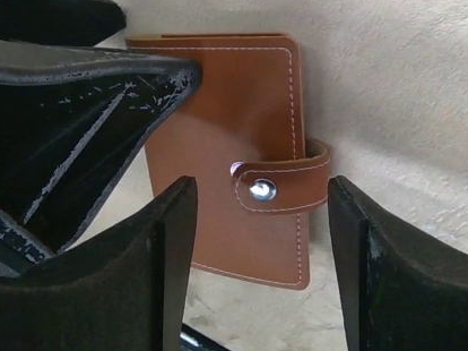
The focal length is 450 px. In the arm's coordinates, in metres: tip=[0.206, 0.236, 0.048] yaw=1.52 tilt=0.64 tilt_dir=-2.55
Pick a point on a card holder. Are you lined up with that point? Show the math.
Card holder: pixel (236, 136)
Spot straight below the gripper: (273, 172)
Gap right in the image ~ -0.020 m
Gap up in the image ~ 0.005 m
Image right, in the arm's axes = (cos(yaw), sin(yaw)) = (cos(1.52), sin(1.52)) = (0.051, 0.999)
Image up, in the arm's axes = (-sin(yaw), cos(yaw)) = (-0.999, 0.051)
Move = gap right * image right + gap up * image up = -0.020 * (0.051, 0.999) + 0.005 * (-0.999, 0.051) = (-0.006, -0.020) m
New position = tip + move = (0.206, 0.236) + (-0.006, -0.020) = (0.200, 0.216) m
Length of the move = sqrt((-0.006)**2 + (-0.020)**2) = 0.021 m
Lined up (within 0.02 m)? 0.021 >= 0.02, so no
